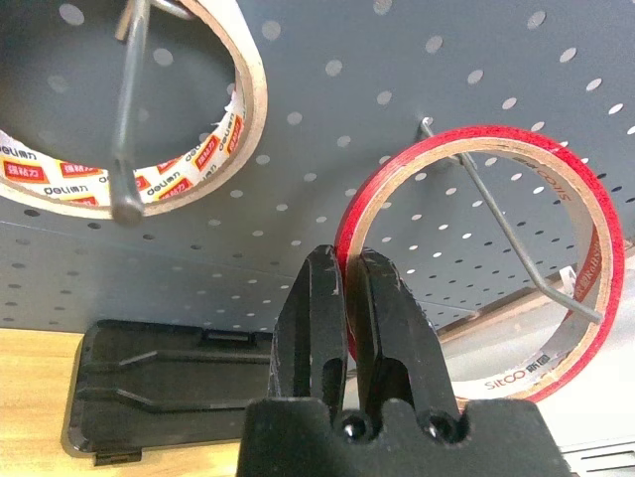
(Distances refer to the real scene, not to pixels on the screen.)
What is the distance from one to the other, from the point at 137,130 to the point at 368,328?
106mm

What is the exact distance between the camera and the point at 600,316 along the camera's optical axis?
0.125 m

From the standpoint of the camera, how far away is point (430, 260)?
0.272m

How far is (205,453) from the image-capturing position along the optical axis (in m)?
0.285

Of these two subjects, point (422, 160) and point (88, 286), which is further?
point (88, 286)

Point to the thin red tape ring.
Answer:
[477, 134]

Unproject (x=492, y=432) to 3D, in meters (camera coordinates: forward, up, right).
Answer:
(0.062, -0.031, 0.028)

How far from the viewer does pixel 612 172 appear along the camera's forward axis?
221 millimetres

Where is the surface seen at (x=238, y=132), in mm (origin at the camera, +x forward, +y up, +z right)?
(136, 36, -26)

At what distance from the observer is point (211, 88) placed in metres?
0.132

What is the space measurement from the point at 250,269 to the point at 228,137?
0.114m

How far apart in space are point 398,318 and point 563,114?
147mm

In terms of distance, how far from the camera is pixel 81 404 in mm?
232

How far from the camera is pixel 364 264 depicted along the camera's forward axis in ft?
0.372

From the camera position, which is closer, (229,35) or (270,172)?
(229,35)

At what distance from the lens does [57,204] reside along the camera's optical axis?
0.435ft

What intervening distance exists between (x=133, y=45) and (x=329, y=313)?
94 mm

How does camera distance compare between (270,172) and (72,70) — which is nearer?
(72,70)
